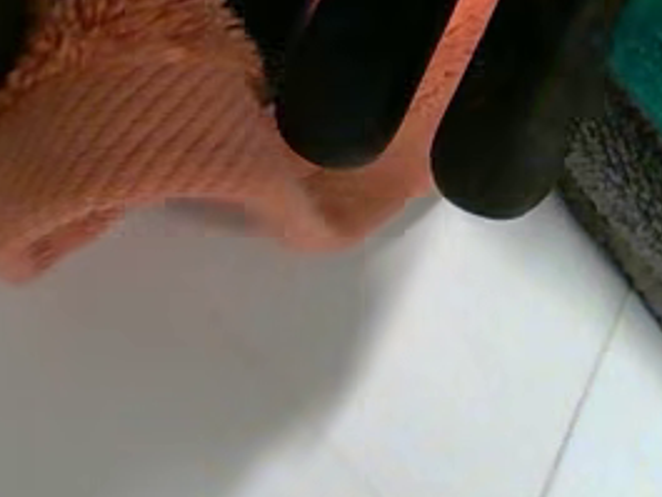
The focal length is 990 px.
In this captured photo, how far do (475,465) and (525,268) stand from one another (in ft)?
0.186

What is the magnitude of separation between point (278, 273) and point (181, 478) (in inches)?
1.73

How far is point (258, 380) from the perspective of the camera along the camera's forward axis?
0.478ft

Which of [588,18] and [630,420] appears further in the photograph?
[630,420]

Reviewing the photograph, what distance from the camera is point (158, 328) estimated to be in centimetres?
13.9

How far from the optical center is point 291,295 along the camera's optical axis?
16.0 centimetres

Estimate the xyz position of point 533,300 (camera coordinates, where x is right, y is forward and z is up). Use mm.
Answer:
(41, 210, -10)

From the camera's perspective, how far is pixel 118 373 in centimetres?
12.9

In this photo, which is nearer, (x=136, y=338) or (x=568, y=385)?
(x=136, y=338)

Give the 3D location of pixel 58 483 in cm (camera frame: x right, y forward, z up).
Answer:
(-3.2, 11.4, -2.7)

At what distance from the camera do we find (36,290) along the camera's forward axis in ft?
0.412

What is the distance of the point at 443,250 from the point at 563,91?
0.077 metres

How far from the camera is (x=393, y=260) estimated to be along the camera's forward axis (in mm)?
184

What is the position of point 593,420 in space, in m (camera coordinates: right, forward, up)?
(0.050, 0.201, -0.033)

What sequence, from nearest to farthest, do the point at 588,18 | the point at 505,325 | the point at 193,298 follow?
the point at 588,18, the point at 193,298, the point at 505,325

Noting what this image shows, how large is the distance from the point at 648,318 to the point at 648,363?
0.012 meters

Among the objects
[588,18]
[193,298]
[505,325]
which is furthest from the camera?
[505,325]

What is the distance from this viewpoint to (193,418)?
5.26 inches

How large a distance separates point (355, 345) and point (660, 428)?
0.085 meters

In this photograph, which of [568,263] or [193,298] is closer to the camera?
[193,298]

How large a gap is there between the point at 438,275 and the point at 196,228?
0.189 ft

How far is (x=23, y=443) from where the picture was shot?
4.45 inches

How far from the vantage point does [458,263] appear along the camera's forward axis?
0.197 meters
